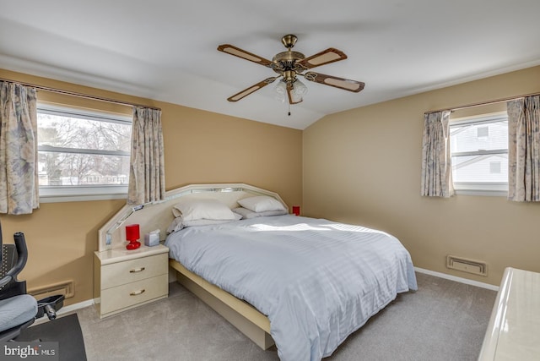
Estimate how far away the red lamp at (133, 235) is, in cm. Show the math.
Endpoints: (132, 224), (133, 249)
True span ≈ 28.6 cm
Span in the image = √((133 − 132)² + (249 − 224)²) = 25 px
Focal length ≈ 260 px
Distance = focal length × true span / span in the image = 260 × 28.6 / 25 = 297.4 cm
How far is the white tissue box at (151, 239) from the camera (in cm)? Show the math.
Endpoints: (153, 230), (153, 246)
True span ≈ 18.7 cm
Span in the image = 246 − 230 = 16 px
Distance = focal length × true span / span in the image = 260 × 18.7 / 16 = 303.9 cm
